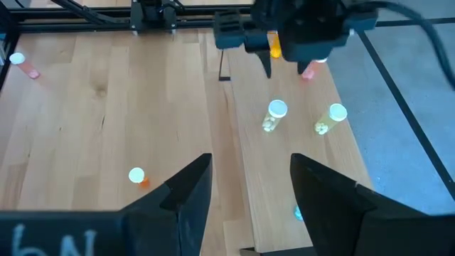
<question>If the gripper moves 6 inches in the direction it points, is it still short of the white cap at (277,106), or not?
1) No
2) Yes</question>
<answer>2) Yes</answer>
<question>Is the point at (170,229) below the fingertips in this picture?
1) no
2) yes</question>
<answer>2) yes</answer>
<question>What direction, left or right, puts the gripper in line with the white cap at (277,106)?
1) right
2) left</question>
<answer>1) right</answer>
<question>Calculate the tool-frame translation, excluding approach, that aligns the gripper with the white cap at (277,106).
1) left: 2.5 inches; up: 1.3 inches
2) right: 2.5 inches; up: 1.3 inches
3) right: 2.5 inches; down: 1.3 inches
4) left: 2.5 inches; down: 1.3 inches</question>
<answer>3) right: 2.5 inches; down: 1.3 inches</answer>
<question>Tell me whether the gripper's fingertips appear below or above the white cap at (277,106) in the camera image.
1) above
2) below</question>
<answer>2) below</answer>
